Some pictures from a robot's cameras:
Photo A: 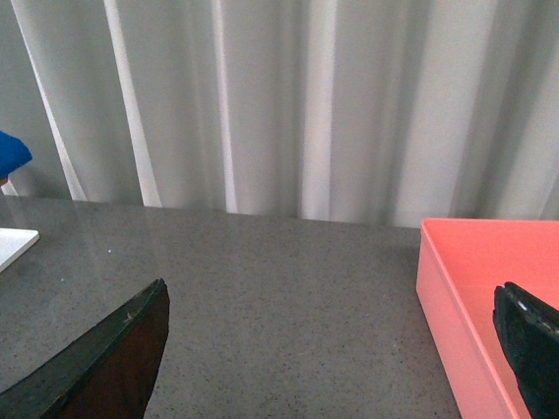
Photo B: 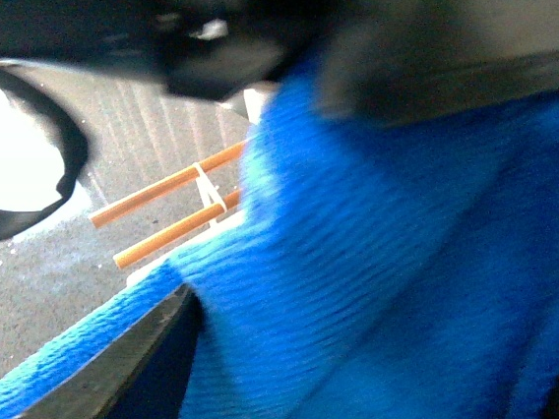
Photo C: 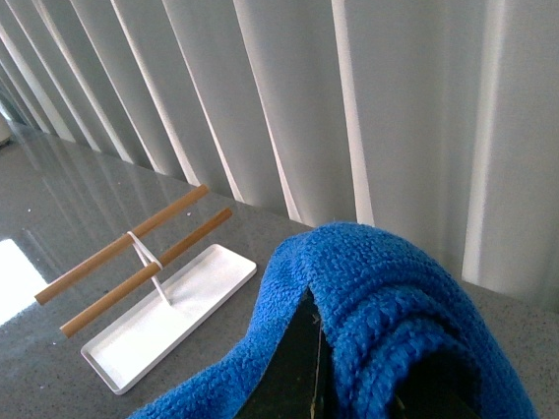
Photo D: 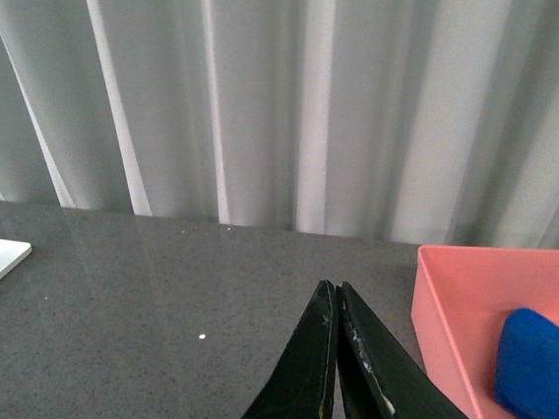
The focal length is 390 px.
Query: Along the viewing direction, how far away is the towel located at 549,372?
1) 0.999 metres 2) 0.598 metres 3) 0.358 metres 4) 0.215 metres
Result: 3)
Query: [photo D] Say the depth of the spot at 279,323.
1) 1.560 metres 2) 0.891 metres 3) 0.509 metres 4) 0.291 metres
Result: 3)
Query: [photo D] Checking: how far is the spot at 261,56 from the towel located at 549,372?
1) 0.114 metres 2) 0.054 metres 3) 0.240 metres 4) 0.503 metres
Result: 4)
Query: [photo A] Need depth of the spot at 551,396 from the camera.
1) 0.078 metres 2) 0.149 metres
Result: 1)
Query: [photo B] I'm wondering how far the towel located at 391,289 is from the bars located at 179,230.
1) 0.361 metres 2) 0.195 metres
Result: 1)
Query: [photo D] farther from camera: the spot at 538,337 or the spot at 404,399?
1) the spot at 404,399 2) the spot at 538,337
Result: 2)
